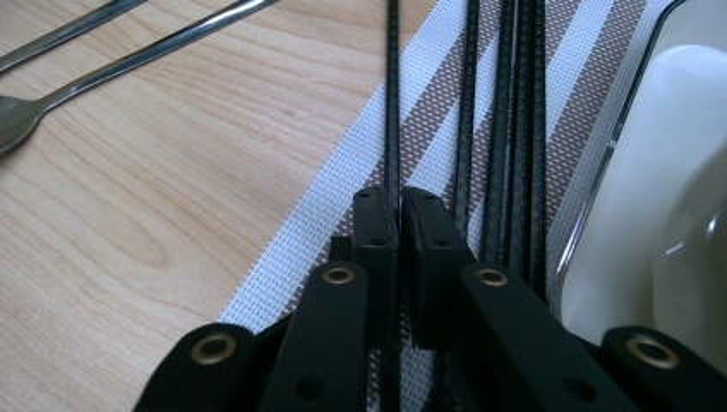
camera to the point at (609, 23) distance pls
Roughly is fine.
=> 143 mm
Roughly how far is the point at (60, 31) from the point at (643, 109) in the actual scene? Roughly is fine.
=> 213 mm
Range to the point at (575, 122)? Roughly is fine.
=> 128 mm
